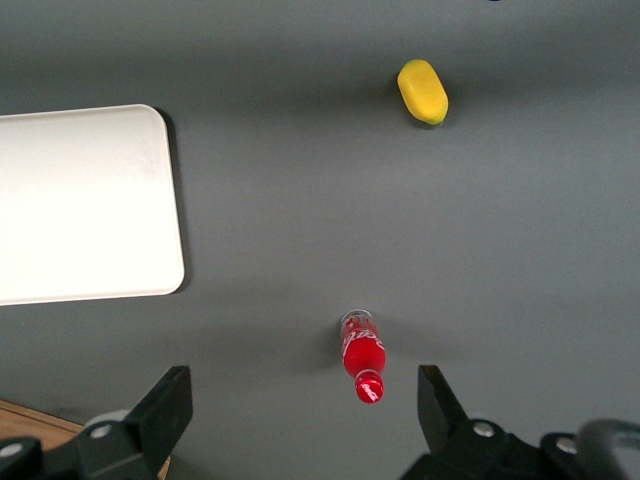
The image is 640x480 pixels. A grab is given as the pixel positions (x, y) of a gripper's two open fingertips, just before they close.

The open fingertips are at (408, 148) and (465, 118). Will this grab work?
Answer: No

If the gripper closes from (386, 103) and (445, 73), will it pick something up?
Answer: Yes

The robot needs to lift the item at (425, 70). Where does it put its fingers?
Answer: [[391, 77], [450, 111]]

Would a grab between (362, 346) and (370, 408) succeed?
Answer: Yes

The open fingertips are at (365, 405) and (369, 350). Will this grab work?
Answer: Yes

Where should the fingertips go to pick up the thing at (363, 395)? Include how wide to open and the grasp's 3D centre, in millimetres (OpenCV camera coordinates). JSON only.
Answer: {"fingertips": [[344, 381], [389, 373]], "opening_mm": 49, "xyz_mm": [45, 146, 408]}

